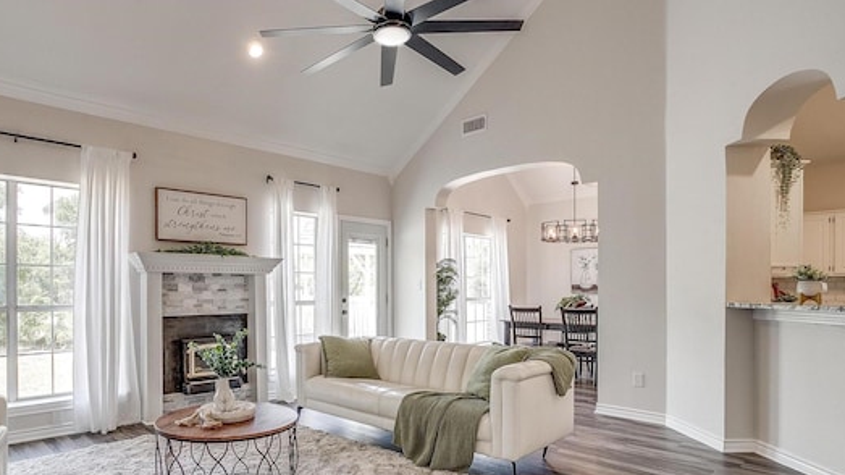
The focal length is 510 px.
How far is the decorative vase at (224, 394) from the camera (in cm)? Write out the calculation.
Opposite edges: (226, 377), (223, 412)
True size: about 21.4 cm
Size in the image = sqrt((226 - 223)^2 + (412 - 377)^2) = 35 px
Distance from the camera = focal length * true size / size in the image = 510 * 21.4 / 35 = 311.8 cm
